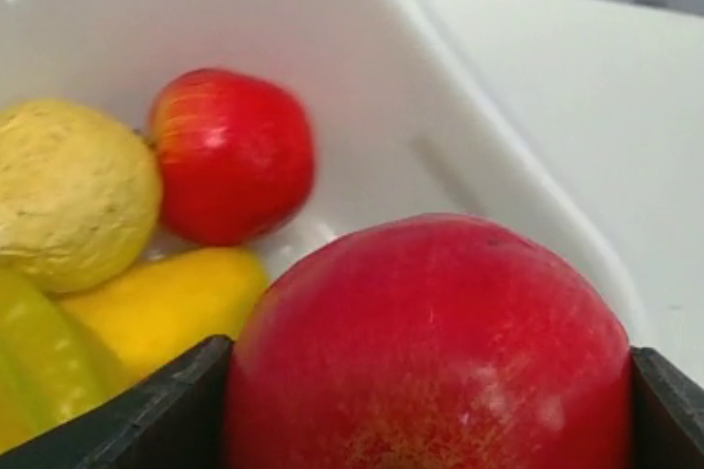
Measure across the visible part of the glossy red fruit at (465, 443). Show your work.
Physical span ≈ 5.9 cm
Edges: (226, 443), (630, 443)
Apparent span = 630 - 226 = 404 px
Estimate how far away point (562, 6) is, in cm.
52.2
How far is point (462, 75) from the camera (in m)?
0.31
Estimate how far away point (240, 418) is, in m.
0.12
